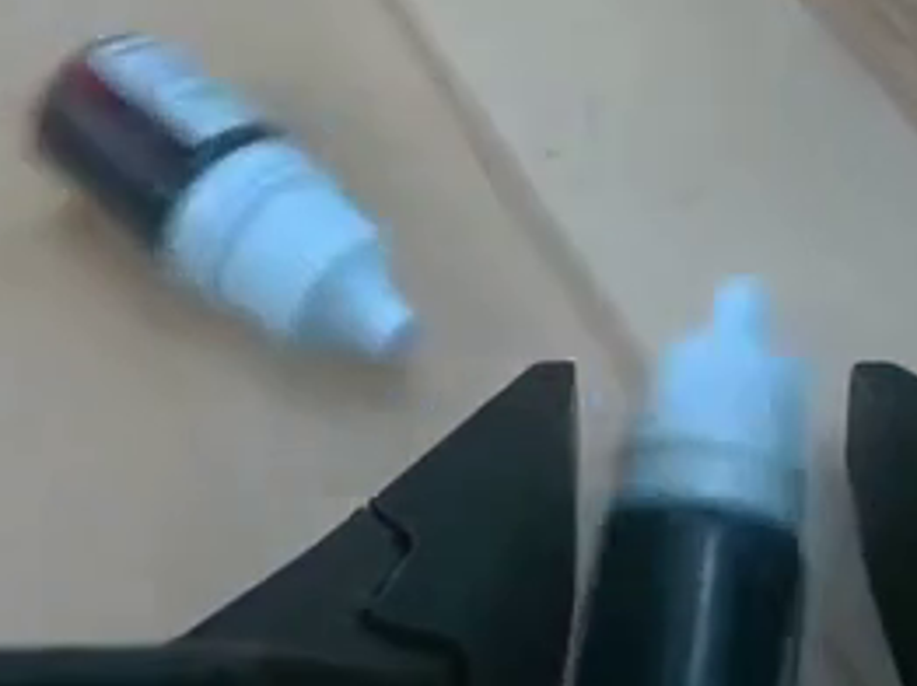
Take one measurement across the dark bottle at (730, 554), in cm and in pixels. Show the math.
True size ≈ 1.8 cm
Edge pixels: (605, 542), (803, 561)
Apparent size = √((803 - 605)² + (561 - 542)²) = 199 px
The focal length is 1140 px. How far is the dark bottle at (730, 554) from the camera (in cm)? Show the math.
Distance = focal length × true size / apparent size = 1140 × 1.8 / 199 = 10.3 cm
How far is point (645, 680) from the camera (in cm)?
9.0
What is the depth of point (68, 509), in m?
0.117
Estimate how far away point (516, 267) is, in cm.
12.9
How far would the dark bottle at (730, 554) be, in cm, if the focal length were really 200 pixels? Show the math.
Distance = focal length × true size / apparent size = 200 × 1.8 / 199 = 1.8 cm
